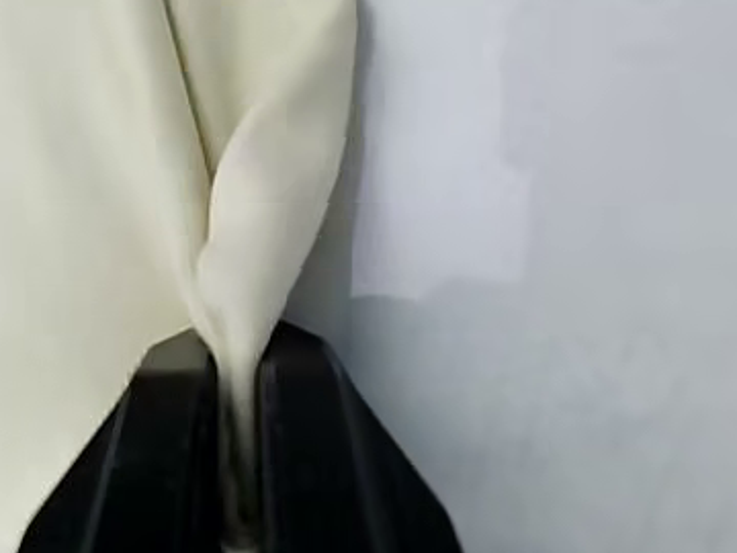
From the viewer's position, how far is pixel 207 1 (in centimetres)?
10.9

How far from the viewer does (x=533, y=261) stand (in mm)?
87

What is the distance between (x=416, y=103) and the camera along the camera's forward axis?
0.311 ft

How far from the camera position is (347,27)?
9.7 centimetres

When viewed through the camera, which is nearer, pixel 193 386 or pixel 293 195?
pixel 193 386

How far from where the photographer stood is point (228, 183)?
9.1 cm

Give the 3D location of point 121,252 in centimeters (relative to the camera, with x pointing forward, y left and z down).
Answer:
(10.0, 4.1, -0.4)

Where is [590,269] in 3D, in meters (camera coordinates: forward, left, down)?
(0.084, -0.028, -0.001)

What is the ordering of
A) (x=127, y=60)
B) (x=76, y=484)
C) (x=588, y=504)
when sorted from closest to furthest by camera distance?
(x=76, y=484), (x=588, y=504), (x=127, y=60)

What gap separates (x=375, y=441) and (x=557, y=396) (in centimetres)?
2.9

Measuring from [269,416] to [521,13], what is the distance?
6.5 cm

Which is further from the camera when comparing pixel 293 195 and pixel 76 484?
pixel 293 195

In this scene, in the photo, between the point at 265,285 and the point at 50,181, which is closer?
the point at 265,285

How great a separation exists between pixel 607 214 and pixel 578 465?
0.105 feet

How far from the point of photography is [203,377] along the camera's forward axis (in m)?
0.069

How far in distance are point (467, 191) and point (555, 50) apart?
2.1 cm

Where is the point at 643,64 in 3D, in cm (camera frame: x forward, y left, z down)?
(8.6, -3.4, -2.6)

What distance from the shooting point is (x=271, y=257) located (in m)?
0.085

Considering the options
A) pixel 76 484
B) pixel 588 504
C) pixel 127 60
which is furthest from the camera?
pixel 127 60

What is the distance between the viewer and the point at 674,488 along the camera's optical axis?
0.077m

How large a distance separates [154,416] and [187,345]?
10mm

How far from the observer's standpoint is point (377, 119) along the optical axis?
0.313 feet

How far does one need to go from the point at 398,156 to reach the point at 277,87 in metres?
0.022
